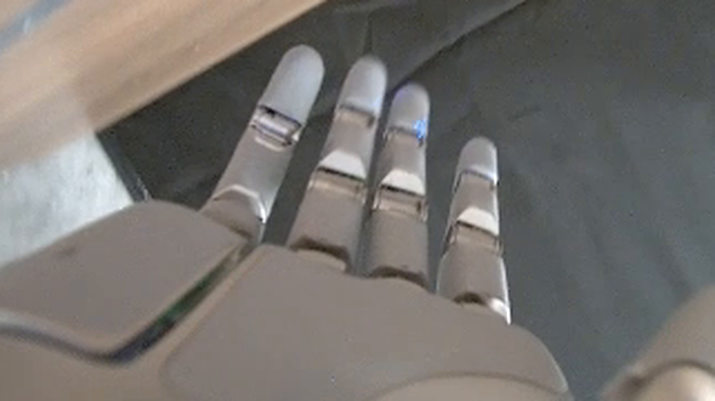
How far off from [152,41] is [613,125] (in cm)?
40.7

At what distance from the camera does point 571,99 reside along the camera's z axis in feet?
1.456

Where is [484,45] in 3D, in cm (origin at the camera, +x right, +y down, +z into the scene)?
(12.7, -14.2, 46.8)

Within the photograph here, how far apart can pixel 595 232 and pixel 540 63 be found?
167 mm

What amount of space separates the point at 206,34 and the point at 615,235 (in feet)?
1.393

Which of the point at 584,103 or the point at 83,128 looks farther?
the point at 83,128

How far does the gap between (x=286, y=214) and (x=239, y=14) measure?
24.9 centimetres

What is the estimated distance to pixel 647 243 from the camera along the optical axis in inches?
17.61

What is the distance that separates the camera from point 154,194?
0.724 metres

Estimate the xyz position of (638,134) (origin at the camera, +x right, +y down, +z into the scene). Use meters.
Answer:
(0.265, -0.057, 0.424)

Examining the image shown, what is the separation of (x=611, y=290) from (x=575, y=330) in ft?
0.193

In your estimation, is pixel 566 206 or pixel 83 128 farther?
pixel 83 128

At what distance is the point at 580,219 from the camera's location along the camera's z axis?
0.471 meters

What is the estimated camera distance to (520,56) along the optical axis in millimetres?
455

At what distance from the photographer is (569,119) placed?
0.449 metres

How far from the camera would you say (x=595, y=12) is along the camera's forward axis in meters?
0.416

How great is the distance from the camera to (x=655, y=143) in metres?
0.419

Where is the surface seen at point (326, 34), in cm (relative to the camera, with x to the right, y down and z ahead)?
(-2.9, -16.6, 54.0)

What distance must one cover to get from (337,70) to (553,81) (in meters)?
0.232

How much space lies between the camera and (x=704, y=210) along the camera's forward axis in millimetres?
415
